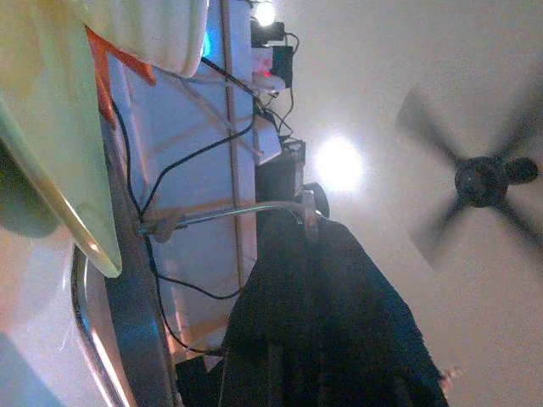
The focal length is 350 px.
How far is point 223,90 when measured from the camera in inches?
22.78

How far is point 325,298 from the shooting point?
0.068 metres

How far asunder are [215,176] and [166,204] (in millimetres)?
106

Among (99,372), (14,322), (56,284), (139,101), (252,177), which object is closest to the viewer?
(14,322)

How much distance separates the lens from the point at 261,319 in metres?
0.062

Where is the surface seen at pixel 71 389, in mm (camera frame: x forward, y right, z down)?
(123, -72, 67)

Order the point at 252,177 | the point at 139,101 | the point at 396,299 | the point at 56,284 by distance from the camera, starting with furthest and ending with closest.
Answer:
the point at 252,177 > the point at 139,101 > the point at 56,284 > the point at 396,299

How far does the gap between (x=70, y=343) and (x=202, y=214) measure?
0.505 meters

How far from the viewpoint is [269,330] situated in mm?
60

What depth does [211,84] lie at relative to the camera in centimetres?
56.4

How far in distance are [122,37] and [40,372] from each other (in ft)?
0.441

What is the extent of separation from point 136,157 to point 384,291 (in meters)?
0.567

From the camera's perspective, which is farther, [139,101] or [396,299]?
[139,101]

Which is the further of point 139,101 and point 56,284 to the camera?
point 139,101

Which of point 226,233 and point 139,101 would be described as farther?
point 226,233

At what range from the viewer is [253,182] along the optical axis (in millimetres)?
671

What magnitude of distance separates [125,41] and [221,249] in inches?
24.34

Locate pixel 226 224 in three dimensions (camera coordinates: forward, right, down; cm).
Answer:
(71.9, -9.5, 4.2)

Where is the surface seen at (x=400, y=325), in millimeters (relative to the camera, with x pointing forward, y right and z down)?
(62, 23, 22)

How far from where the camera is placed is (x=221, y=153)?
63.8 centimetres

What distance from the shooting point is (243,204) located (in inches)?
27.16

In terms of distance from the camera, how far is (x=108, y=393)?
0.164m

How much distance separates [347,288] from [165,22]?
12.7 cm
